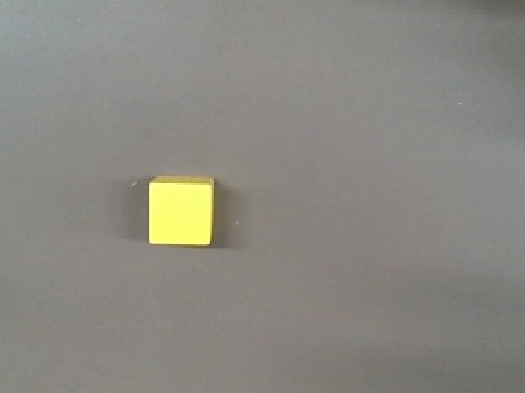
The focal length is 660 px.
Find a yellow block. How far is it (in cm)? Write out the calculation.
Pixel: (180, 200)
Edges: (181, 176), (181, 245)
Size in the image = 245 - 176 = 69 px
Physical size: about 5.4 cm
Distance from the camera = focal length * physical size / size in the image = 660 * 5.4 / 69 = 51.7 cm
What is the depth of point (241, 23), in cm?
54.3
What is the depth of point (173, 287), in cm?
58.7
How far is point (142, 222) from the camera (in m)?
0.577
